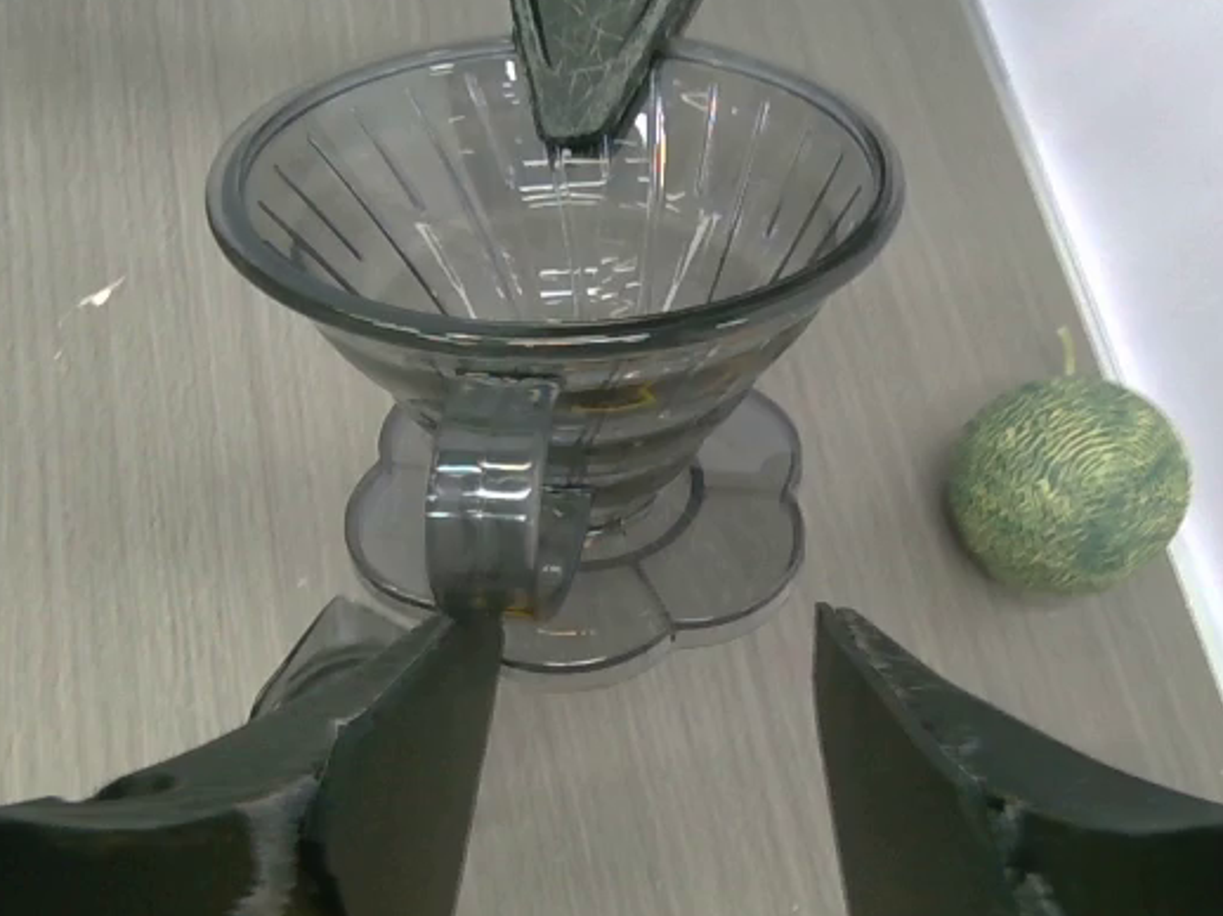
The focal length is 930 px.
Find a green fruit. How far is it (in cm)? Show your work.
Pixel: (1073, 475)
Endpoints: (1068, 378), (1068, 591)
Size in the image = 591 − 378 = 213 px
True size ≈ 11.0 cm
Depth = focal length × true size / size in the image = 930 × 11.0 / 213 = 48.0 cm
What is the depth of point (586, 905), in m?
0.42
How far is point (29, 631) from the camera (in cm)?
37.9
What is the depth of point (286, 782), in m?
0.07
